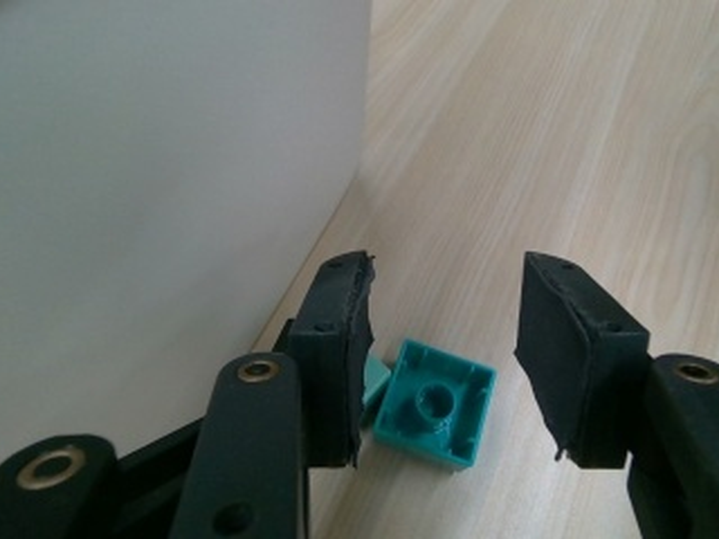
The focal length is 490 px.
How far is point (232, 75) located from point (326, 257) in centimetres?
10.8

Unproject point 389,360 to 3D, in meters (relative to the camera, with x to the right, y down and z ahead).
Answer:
(0.012, 0.034, 0.180)

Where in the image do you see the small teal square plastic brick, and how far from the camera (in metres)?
(434,403), 0.157 metres

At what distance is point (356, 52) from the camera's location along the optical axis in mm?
152

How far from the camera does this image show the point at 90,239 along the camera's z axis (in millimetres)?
82

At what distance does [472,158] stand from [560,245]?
0.058 m

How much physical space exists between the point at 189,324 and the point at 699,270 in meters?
0.203

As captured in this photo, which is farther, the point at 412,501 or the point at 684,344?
the point at 684,344

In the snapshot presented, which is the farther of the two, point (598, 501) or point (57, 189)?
point (598, 501)

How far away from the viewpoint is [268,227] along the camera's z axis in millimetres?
146

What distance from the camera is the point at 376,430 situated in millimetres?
153

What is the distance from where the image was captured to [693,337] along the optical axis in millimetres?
183

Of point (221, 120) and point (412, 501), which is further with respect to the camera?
point (412, 501)

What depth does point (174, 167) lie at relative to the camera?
0.306 feet

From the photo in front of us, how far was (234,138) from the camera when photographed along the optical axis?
10.8 centimetres

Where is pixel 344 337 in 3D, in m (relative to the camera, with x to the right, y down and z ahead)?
(-0.002, 0.011, 0.077)

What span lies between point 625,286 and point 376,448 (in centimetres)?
12.2

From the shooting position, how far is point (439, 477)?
16.1 cm
